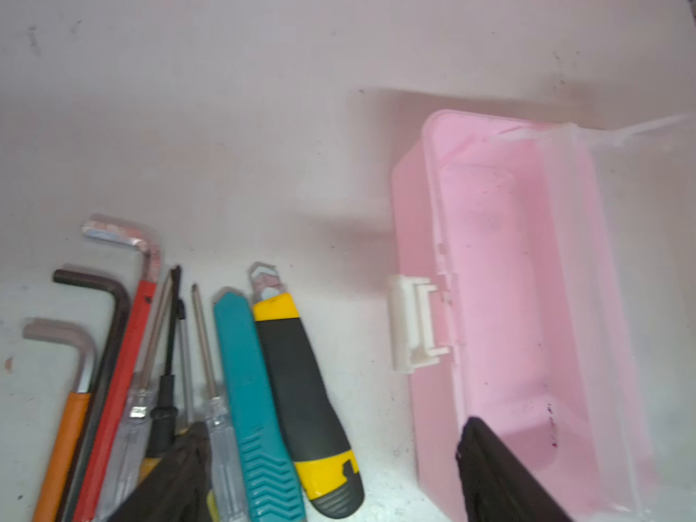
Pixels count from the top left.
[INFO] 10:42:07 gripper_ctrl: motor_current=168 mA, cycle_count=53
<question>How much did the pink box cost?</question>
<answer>The photo can't show what the pink box cost.</answer>
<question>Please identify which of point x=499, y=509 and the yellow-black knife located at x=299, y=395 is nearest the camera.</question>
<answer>In the depth comparison of point x=499, y=509 and the yellow-black knife located at x=299, y=395, the closer one is point x=499, y=509.</answer>
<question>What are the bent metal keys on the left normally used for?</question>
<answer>Turning hex socket screws</answer>
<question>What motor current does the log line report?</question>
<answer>168 mA</answer>
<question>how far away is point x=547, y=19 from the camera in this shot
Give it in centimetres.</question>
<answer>The estimated depth of point x=547, y=19 from the camera is 42.1 cm.</answer>
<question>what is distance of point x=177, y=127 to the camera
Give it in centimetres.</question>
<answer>The camera is separated from point x=177, y=127 by 25.7 cm.</answer>
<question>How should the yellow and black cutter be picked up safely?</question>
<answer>By the handle, away from the blade end</answer>
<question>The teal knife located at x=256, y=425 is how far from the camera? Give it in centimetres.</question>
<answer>From the viewpoint of this photo, the teal knife located at x=256, y=425 is 23.7 cm away.</answer>
